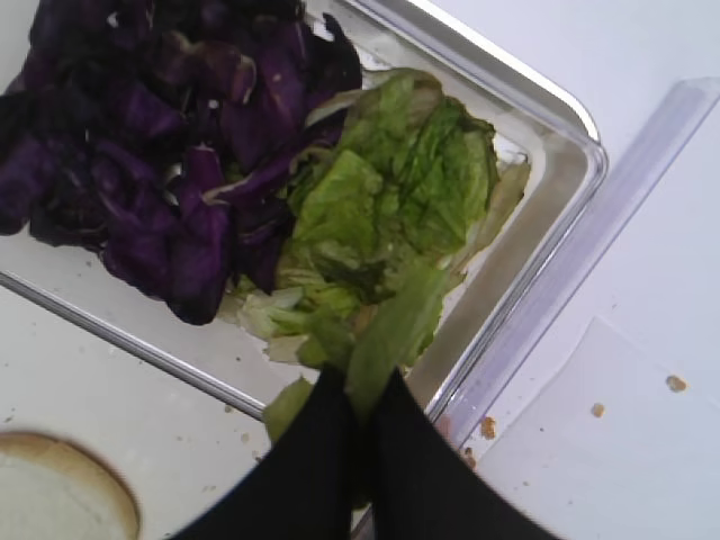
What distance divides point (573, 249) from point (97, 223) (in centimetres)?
18.5

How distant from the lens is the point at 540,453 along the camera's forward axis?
24.9 cm

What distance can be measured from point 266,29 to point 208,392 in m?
0.151

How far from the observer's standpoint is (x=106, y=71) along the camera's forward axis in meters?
0.180

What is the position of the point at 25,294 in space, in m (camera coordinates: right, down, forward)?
(-0.142, 0.017, 0.232)

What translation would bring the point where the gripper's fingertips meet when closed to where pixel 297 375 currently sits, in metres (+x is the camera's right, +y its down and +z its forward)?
(-0.029, 0.020, 0.121)

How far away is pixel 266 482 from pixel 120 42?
0.162 m

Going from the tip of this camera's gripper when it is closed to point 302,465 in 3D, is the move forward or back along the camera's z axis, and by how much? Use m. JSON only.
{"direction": "back", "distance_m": 0.041}

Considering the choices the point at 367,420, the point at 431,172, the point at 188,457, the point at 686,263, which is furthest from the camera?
the point at 188,457

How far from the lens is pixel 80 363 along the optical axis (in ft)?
0.785

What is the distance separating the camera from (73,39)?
0.180 m

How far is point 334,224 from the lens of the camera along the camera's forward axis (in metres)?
0.194

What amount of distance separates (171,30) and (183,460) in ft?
0.594

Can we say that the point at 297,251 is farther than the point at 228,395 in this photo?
No

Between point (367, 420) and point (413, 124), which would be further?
point (413, 124)

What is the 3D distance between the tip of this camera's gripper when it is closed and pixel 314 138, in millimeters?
104

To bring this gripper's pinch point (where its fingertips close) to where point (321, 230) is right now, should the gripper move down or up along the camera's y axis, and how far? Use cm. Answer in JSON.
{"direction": "up", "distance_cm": 4.1}

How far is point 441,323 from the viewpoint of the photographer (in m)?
0.230

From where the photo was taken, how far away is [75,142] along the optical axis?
0.620ft

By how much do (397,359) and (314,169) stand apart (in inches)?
4.06

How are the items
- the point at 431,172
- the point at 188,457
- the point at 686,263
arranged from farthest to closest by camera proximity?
the point at 188,457 → the point at 686,263 → the point at 431,172

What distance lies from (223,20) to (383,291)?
0.110 m

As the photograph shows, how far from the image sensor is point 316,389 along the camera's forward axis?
10.1 cm

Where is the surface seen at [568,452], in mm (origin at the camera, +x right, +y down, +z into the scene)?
(92, 90, 248)

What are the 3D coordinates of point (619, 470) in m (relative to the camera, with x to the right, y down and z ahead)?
(0.116, 0.098, 0.250)

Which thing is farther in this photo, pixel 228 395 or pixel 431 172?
pixel 228 395

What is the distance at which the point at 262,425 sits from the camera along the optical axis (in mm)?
246
